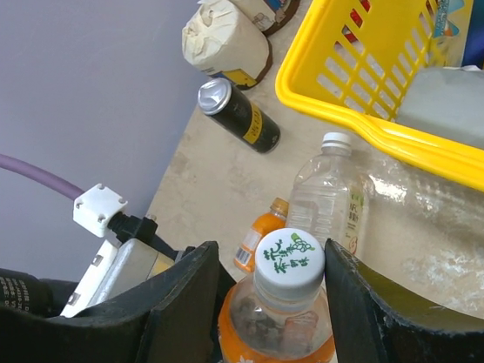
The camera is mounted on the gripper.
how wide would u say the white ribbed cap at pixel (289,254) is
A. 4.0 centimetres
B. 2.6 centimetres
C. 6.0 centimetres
B

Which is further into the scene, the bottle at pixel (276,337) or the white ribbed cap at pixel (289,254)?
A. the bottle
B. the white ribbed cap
A

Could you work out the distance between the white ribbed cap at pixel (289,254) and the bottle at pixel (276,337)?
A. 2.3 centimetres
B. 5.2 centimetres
B

